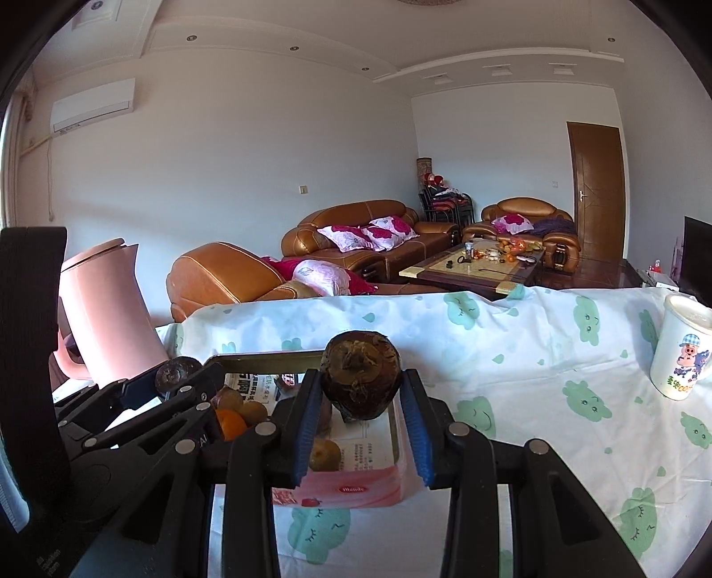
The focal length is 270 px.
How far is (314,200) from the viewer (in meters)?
2.87

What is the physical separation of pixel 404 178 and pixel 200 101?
3160 mm

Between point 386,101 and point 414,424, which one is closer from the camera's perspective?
point 414,424

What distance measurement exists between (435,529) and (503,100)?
4.85m

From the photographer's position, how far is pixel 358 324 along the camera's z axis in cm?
31.8

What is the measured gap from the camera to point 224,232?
219.7 centimetres

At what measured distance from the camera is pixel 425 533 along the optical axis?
0.418ft

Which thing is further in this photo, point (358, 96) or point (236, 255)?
point (358, 96)

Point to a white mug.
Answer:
(678, 351)

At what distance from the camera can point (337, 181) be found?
3.05m

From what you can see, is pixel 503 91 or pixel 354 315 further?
pixel 503 91

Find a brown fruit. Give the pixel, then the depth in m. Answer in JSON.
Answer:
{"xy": [360, 382], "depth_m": 0.112}

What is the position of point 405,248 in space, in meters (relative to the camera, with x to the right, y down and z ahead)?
(0.455, -0.570, 2.648)

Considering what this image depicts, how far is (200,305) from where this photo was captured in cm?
130.5

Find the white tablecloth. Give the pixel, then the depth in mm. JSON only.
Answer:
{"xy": [511, 355], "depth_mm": 267}

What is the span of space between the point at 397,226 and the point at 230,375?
9.758 ft

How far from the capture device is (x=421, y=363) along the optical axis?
11.32 inches

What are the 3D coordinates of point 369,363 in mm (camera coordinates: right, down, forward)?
(4, 24, 115)

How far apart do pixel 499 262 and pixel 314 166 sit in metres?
2.23

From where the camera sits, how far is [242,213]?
90.37 inches
